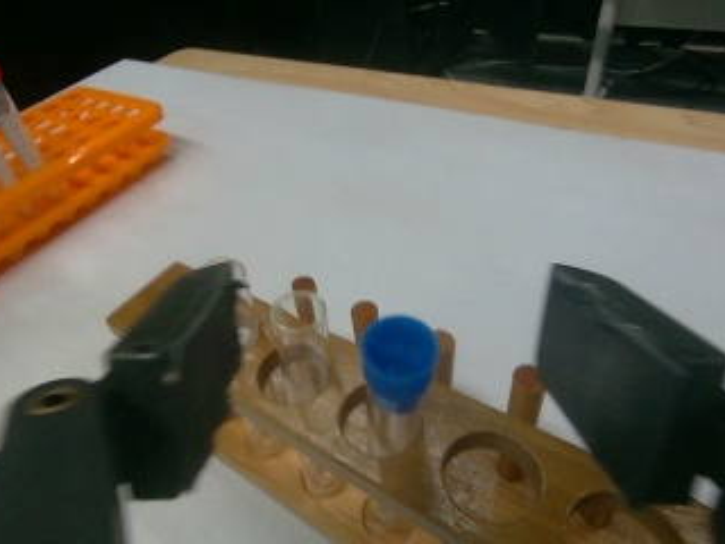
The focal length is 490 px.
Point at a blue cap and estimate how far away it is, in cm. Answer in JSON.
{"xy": [402, 347], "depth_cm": 10.5}
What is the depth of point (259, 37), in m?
1.70
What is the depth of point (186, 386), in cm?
7.0
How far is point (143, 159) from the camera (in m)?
0.40
